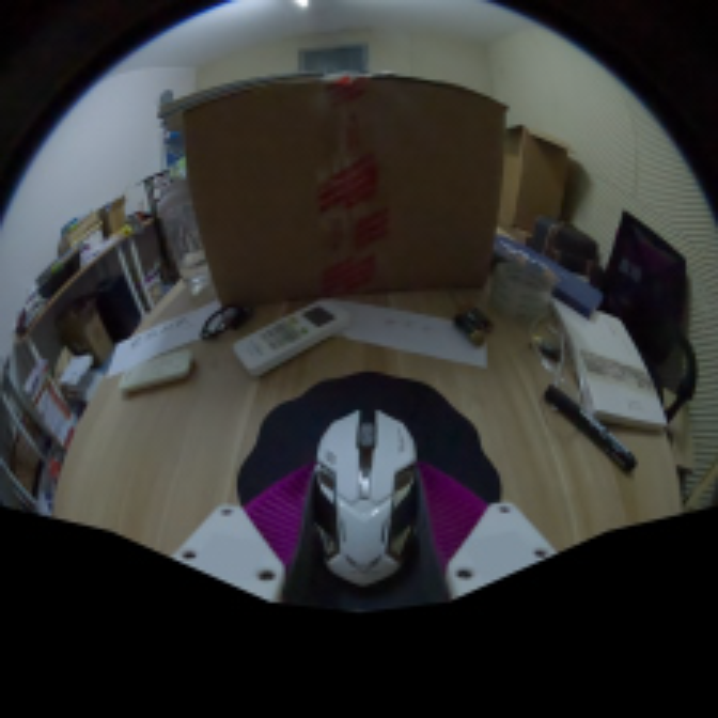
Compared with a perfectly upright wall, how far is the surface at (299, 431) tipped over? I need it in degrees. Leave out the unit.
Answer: 89
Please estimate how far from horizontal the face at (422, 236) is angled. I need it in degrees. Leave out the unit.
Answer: 87
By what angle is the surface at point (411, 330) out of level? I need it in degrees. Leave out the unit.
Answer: 1
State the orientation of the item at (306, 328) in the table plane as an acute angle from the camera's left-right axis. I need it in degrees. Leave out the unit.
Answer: 41
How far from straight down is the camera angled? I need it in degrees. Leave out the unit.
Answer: 48
